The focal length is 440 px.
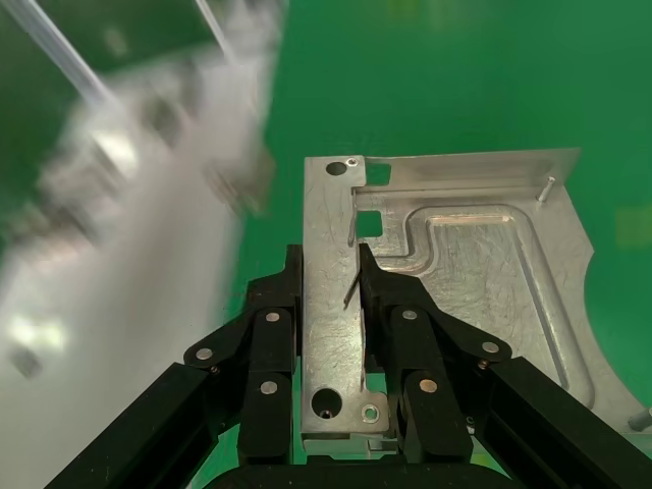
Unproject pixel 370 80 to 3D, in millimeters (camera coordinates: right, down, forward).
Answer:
(41, -156, 427)

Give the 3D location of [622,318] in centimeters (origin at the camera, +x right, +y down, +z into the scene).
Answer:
(17.3, 4.3, 26.8)

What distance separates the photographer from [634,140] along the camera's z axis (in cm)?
32.5

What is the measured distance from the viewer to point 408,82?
0.41 meters

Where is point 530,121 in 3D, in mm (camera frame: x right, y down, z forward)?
(159, -96, 356)

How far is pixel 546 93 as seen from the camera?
365 millimetres

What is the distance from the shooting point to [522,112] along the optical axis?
1.187 ft

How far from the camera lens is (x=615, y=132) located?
332mm

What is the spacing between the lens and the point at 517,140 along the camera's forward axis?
35.0 centimetres

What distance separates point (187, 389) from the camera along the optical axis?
9.7 centimetres

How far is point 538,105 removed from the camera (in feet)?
1.19

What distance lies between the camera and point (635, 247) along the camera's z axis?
0.29 metres
